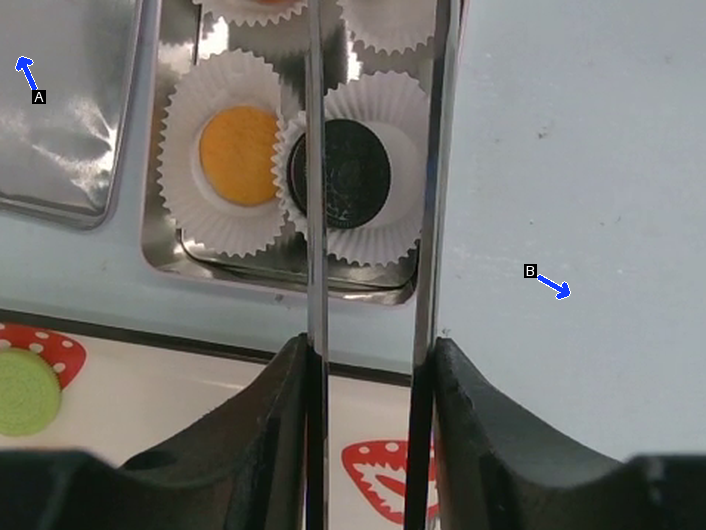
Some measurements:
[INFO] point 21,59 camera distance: 28 cm
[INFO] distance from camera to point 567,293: 27 cm
